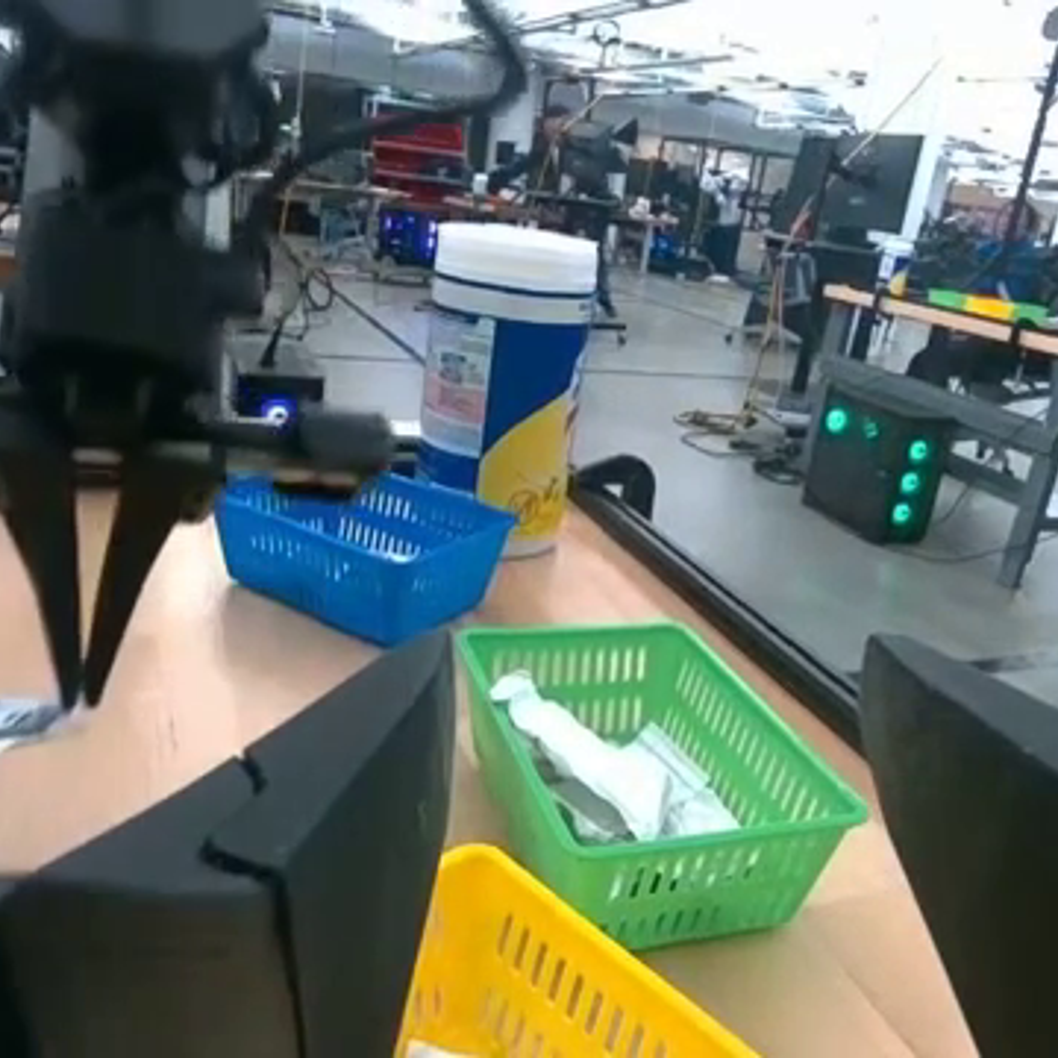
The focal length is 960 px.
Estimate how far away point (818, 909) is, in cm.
38.8
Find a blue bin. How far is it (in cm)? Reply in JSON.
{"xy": [374, 562], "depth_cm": 51.0}
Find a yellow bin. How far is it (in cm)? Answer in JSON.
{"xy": [533, 985], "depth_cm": 26.9}
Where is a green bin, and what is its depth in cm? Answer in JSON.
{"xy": [668, 891], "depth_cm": 33.6}
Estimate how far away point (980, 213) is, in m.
3.563
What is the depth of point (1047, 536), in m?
3.315
